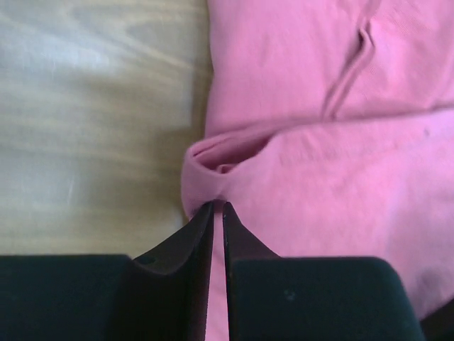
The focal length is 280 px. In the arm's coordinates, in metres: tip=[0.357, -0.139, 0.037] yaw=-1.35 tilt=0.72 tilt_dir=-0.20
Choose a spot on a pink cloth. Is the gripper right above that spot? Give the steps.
Pink cloth: pixel (327, 147)
Going straight down, the gripper lands at: (210, 196)
Gap right in the image ≈ 0.080 m
Gap up in the image ≈ 0.024 m
Image right, in the arm's axes = (cos(yaw), sin(yaw)) = (cos(-1.35), sin(-1.35)) = (0.219, -0.976)
Image up, in the arm's axes = (-sin(yaw), cos(yaw)) = (0.976, 0.219)
Move = gap right · image right + gap up · image up = 0.080 · (0.219, -0.976) + 0.024 · (0.976, 0.219) = (0.041, -0.073) m
New position = tip + move = (0.357, -0.139) + (0.041, -0.073) = (0.398, -0.212) m
Distance to move = √(0.041² + (-0.073)²) = 0.084 m
Lined up (within 0.02 m)? 0.084 ≥ 0.02, so no
